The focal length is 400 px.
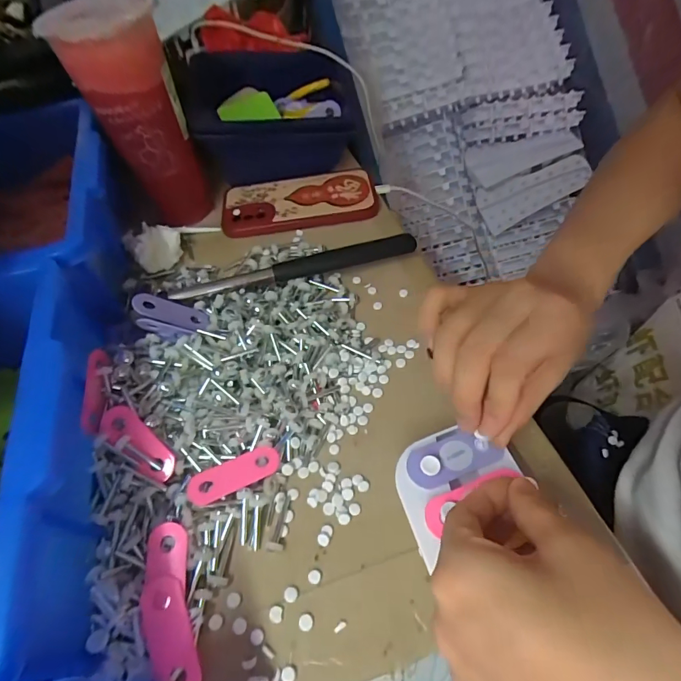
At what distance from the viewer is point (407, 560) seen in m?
0.23

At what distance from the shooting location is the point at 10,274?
0.864ft

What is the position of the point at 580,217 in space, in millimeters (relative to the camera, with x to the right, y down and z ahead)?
(177, -90, 306)

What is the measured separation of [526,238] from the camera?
0.97m

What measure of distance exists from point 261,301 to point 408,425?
0.15 metres

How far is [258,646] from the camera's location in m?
0.21

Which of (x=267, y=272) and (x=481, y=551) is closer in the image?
(x=481, y=551)

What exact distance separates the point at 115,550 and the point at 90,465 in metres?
0.06

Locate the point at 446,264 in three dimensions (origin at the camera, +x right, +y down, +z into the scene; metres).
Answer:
(0.239, -0.171, 0.926)

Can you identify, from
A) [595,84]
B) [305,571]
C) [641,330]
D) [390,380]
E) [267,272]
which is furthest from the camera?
[595,84]

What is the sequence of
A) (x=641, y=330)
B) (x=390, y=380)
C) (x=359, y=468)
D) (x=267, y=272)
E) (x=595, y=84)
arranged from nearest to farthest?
(x=359, y=468) < (x=390, y=380) < (x=267, y=272) < (x=641, y=330) < (x=595, y=84)

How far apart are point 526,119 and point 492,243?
260 millimetres

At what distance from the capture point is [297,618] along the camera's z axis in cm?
22.1

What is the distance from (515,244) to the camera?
96.3 cm

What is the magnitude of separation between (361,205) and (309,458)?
26.0cm

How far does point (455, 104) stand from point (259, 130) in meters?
0.68

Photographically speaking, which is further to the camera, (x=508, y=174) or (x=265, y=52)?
(x=508, y=174)

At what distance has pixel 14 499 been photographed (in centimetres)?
17.2

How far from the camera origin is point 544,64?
914 mm

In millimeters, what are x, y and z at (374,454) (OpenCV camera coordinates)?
(22, 77, 271)

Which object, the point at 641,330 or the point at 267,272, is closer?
the point at 267,272

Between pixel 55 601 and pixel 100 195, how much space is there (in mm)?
290

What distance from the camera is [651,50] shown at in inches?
29.33
